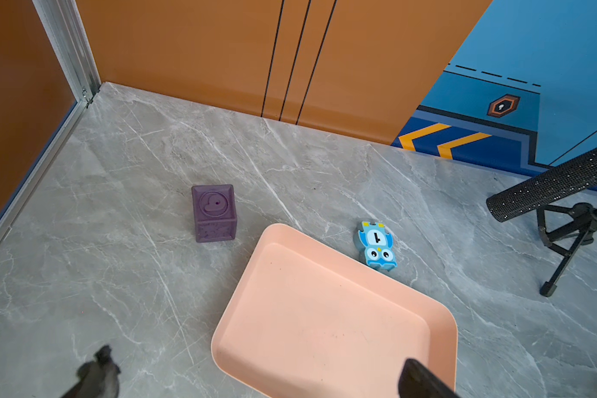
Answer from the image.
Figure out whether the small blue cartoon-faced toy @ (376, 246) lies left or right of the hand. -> Right
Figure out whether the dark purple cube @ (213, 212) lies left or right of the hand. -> Left
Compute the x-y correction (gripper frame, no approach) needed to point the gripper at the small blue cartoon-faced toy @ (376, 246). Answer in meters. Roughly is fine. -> Right by 0.17 m / down by 0.15 m
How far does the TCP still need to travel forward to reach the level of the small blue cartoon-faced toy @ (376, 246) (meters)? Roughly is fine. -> 0.29 m
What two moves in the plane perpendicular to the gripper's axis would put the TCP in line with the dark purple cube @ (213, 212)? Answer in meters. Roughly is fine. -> Left by 0.06 m / down by 0.08 m
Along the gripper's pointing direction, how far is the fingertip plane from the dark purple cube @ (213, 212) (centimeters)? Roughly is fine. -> 27 cm
